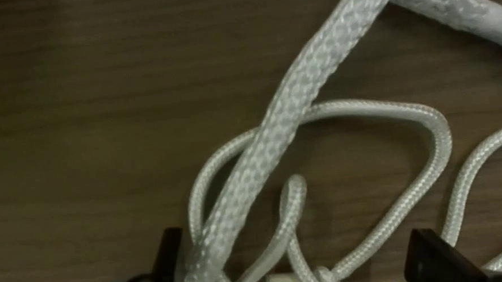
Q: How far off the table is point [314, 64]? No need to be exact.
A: 2 centimetres
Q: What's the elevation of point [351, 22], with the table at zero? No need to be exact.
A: 2 centimetres
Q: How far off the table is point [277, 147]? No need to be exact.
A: 2 centimetres
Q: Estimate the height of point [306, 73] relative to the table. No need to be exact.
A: 2 centimetres
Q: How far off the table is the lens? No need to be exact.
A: 17 centimetres
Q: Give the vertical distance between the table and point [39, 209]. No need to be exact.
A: 0 centimetres
